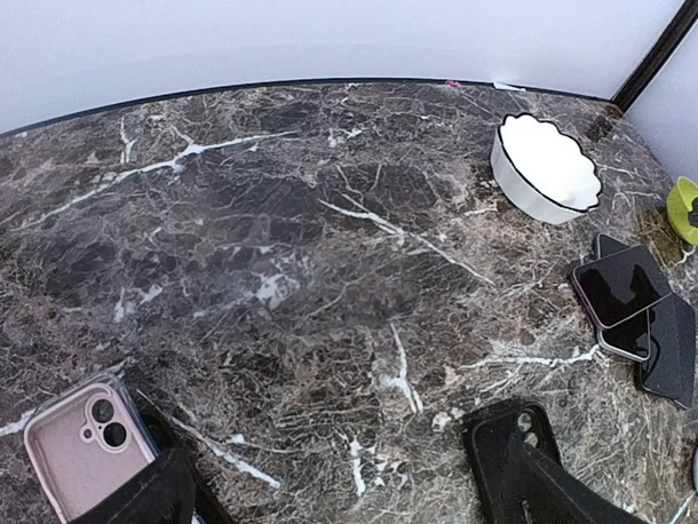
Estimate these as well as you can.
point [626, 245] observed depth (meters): 0.407
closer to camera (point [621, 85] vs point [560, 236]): point [560, 236]
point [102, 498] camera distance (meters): 0.171
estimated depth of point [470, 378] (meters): 0.287
